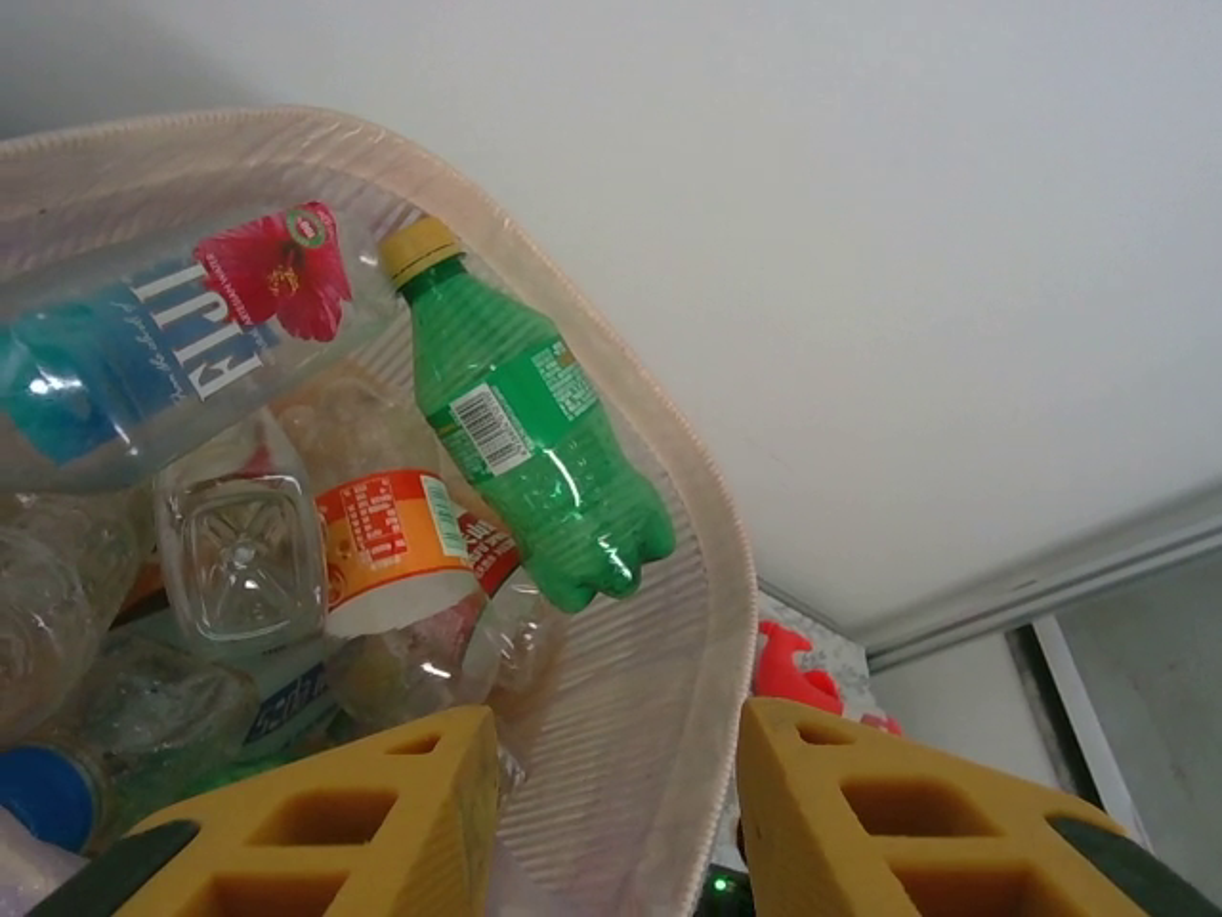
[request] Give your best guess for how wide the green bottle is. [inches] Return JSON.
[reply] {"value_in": 2.3}
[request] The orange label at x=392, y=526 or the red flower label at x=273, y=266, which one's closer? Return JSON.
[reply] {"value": "red flower label"}
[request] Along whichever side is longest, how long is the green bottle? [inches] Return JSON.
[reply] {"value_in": 6.4}
